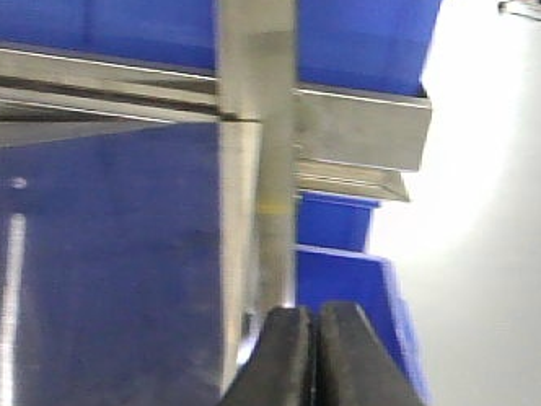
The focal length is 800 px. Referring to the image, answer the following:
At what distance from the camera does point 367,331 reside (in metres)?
0.109

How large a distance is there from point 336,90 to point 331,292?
0.644 metres

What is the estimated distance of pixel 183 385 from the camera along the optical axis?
373 mm

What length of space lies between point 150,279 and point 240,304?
52 mm

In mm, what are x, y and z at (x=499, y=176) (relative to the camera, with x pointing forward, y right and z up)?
(2494, 716, 82)

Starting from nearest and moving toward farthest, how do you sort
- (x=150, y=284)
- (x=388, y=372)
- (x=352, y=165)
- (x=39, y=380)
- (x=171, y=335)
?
(x=388, y=372) < (x=39, y=380) < (x=171, y=335) < (x=150, y=284) < (x=352, y=165)

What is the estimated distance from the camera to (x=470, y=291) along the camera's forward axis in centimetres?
194.7

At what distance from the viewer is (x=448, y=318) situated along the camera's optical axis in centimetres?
184.9

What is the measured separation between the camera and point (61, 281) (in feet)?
1.484

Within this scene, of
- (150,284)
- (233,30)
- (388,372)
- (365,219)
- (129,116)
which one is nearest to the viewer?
(388,372)

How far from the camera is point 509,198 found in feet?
7.783

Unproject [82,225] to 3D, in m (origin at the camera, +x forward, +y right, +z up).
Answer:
(0.512, -0.117, -0.014)

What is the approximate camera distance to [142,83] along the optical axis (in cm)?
71.9

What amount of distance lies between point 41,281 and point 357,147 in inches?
15.00

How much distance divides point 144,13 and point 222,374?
45.1cm

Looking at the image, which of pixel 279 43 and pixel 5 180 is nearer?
pixel 5 180

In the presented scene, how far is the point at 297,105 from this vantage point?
73.8cm

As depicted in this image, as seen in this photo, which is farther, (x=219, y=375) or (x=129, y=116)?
(x=129, y=116)

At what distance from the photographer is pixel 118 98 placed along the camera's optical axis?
28.70 inches

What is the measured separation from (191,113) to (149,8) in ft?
0.363

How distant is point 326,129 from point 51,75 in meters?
0.252

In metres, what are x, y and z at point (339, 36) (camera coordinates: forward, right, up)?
(0.754, 0.065, 0.157)

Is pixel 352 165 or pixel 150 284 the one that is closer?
pixel 150 284
